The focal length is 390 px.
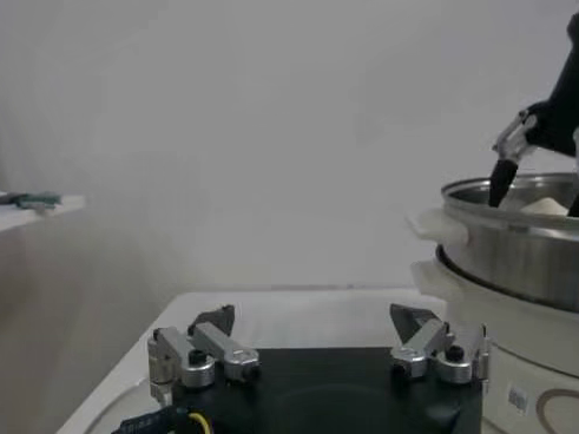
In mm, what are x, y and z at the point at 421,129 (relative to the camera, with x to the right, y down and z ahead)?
(226, -150, 660)

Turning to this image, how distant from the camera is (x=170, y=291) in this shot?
758 mm

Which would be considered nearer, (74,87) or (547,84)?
(547,84)

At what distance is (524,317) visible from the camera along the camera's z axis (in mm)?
307

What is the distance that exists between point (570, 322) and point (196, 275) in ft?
1.991

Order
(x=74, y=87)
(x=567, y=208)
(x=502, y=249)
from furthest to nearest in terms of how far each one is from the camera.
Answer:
1. (x=74, y=87)
2. (x=567, y=208)
3. (x=502, y=249)

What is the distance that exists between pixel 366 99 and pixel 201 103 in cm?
28.4

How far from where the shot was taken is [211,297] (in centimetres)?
71.3

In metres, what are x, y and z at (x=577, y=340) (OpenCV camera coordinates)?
(0.214, 0.092, 0.282)

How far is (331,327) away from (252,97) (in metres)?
0.402

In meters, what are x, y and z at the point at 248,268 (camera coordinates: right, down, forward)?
(-0.078, 0.097, 0.737)

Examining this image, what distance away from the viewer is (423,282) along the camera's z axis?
39.4cm

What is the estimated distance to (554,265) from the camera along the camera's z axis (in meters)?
0.283

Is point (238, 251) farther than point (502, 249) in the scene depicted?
Yes

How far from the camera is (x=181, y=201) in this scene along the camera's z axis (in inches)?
28.24

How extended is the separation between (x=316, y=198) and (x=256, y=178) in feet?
0.374

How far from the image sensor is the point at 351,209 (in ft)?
2.293

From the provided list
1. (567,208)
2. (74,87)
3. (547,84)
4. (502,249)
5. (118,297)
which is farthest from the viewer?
(118,297)

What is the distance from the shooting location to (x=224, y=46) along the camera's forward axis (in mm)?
653

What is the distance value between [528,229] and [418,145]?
0.397m

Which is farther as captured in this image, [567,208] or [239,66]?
[239,66]

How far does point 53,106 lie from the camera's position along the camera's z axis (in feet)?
2.281

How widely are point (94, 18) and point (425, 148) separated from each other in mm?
605
